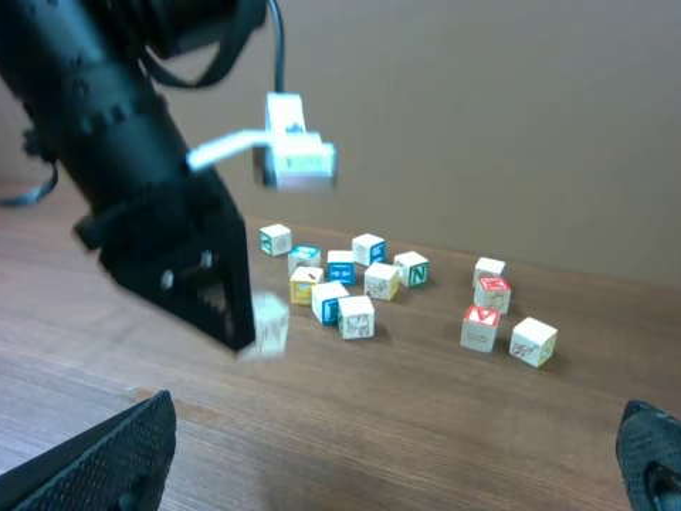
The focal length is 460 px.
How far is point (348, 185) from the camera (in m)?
0.655
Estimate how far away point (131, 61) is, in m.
0.212
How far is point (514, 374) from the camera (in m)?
0.411
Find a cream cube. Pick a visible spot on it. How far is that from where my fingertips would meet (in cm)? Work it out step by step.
Where the fingertips would meet: at (396, 423), depth ≈ 9.5 cm
Cream cube: at (532, 345), depth ≈ 41.5 cm
Forward = object depth - fingertip depth = 41.5 - 9.5 = 32.0 cm
Right of the fingertips ≈ 12.3 cm
Down from the fingertips ≈ 4.8 cm
Distance = sqrt(forward^2 + right^2 + down^2) = sqrt(32.0^2 + 12.3^2 + 4.8^2) = 34.6 cm
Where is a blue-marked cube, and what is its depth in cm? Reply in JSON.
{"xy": [368, 246], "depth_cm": 57.2}
